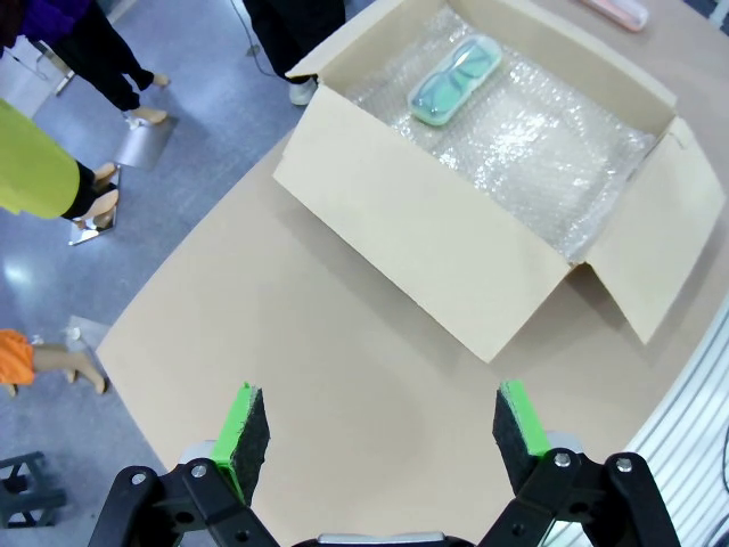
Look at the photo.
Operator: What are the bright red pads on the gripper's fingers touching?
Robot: The pads on the gripper's fingers are bright green, not red, and they aren't touching anything.
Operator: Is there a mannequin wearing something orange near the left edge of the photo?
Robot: Yes, mannequin-like legs with an orange garment are visible at the left edge.
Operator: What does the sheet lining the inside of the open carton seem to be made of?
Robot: Clear plastic bubble wrap
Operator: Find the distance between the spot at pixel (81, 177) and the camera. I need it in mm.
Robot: 1455
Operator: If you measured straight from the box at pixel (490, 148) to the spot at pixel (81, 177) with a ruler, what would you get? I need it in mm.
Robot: 1709
